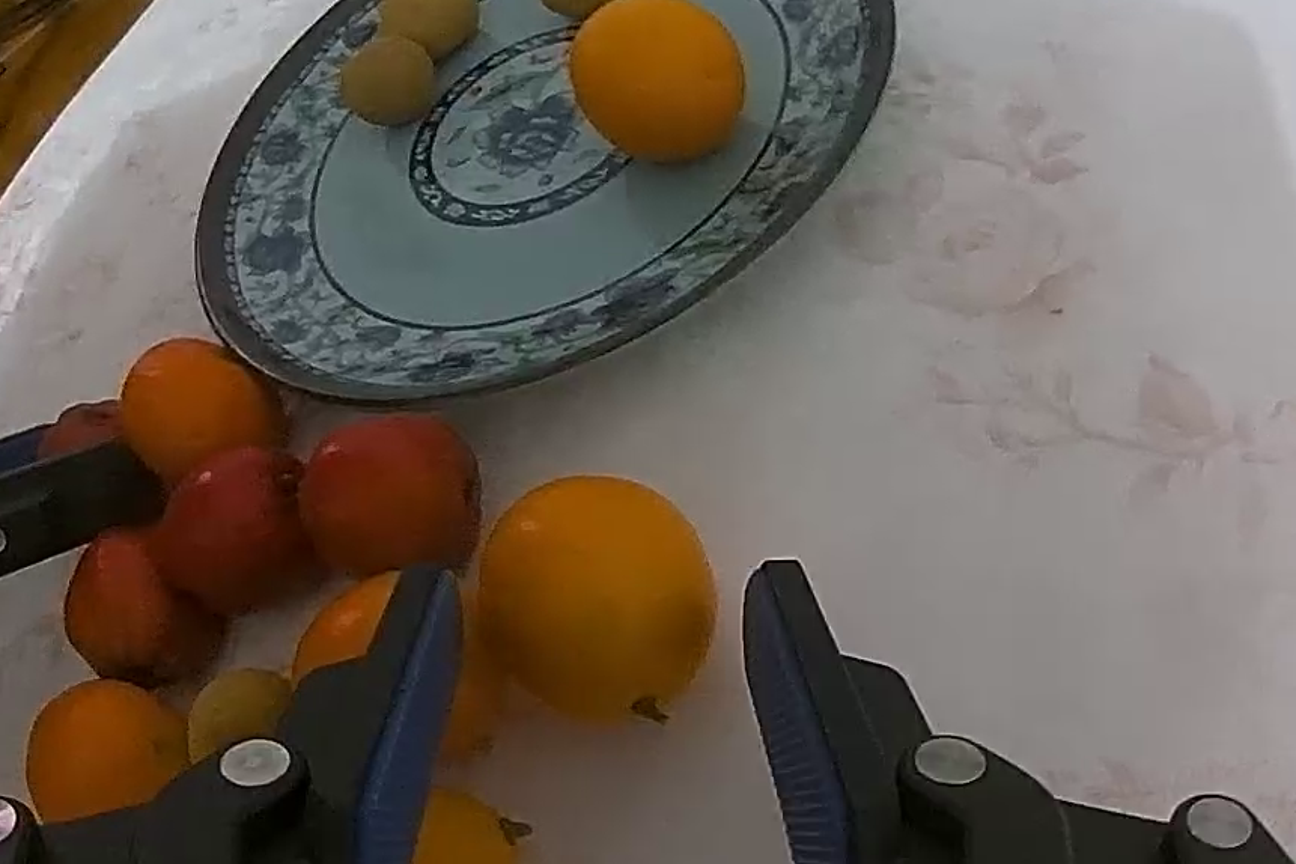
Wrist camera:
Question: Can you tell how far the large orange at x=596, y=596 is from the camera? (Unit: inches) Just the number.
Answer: 4.7

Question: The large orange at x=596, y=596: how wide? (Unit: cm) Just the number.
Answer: 3.4

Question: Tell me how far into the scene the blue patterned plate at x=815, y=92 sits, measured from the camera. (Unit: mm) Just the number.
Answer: 184

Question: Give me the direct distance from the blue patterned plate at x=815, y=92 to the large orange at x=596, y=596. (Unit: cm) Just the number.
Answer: 11.6

